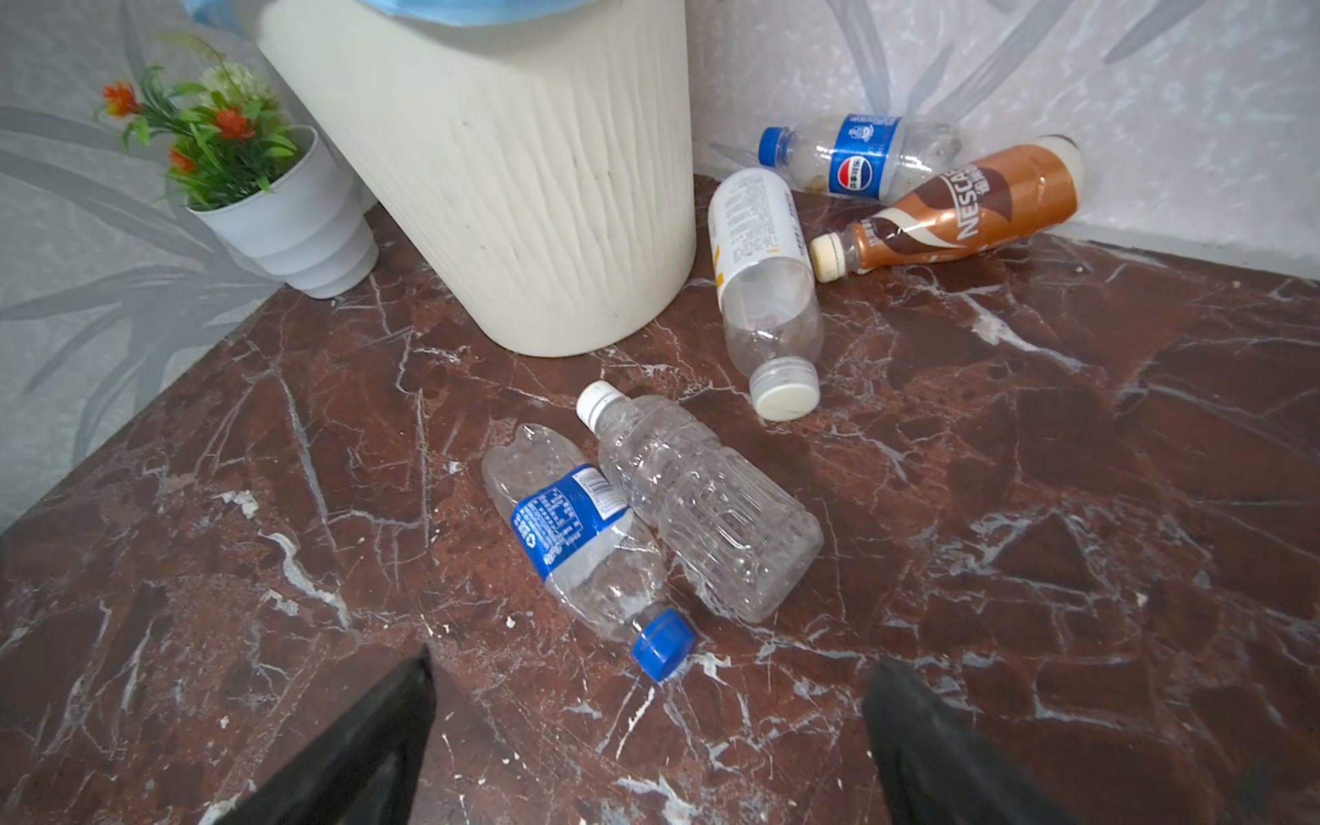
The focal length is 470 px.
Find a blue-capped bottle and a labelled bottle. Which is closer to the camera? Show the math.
Blue-capped bottle: pixel (863, 156), depth ≈ 37.0 cm
Labelled bottle: pixel (593, 551), depth ≈ 26.3 cm
Comparison: 26.3 < 37.0
Closer to the camera: labelled bottle
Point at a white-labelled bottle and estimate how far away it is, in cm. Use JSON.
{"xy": [758, 247], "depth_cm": 30.8}
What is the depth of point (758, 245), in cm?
30.9
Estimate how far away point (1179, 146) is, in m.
0.31
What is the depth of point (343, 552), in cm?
33.5
